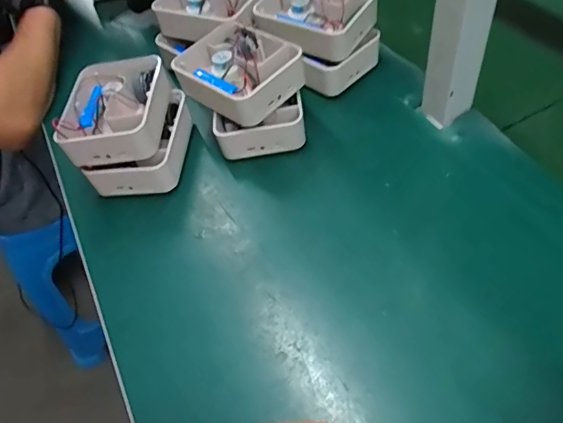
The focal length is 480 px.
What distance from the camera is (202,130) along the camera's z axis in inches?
23.38

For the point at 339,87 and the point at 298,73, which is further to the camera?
the point at 339,87

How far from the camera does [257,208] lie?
20.34 inches

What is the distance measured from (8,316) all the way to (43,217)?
76.8 centimetres

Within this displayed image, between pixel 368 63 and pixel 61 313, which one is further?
pixel 61 313

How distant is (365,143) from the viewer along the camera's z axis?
0.539 m

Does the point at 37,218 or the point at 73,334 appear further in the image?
the point at 73,334

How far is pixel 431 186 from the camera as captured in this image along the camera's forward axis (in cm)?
49.6

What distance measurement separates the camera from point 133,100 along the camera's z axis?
532mm

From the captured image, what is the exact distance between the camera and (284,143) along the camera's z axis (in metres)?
0.534

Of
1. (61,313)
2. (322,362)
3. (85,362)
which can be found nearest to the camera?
(322,362)

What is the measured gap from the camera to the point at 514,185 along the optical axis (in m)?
0.487

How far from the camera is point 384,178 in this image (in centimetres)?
51.2

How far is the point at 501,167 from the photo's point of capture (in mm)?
495

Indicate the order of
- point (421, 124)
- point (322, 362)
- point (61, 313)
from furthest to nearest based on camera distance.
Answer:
1. point (61, 313)
2. point (421, 124)
3. point (322, 362)

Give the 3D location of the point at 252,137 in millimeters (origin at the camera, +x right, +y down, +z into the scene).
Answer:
(-32, -81, 526)

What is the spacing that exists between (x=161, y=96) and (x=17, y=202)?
1.476 ft

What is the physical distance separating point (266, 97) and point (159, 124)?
119 mm

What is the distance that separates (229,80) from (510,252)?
347 mm

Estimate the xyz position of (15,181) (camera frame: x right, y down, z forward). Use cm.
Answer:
(-42.8, -4.8, 77.3)

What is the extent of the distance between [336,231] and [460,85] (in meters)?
0.197

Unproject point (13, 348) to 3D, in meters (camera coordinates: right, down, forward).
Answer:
(-0.856, 0.439, 1.537)

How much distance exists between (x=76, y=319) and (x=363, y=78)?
818 mm
